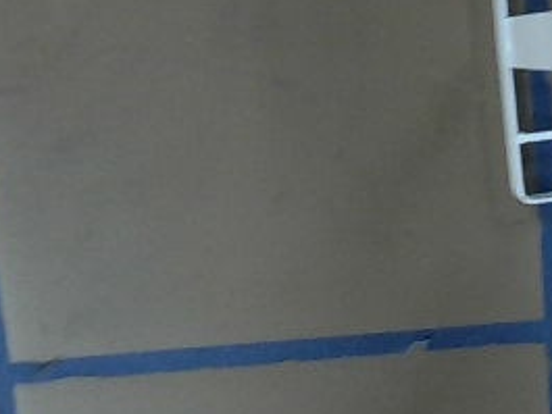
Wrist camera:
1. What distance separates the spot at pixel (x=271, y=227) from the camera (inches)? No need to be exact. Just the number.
16
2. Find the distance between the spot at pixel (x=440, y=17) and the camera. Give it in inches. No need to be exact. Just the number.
16
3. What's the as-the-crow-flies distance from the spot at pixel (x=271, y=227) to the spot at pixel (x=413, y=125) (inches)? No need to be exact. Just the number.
3
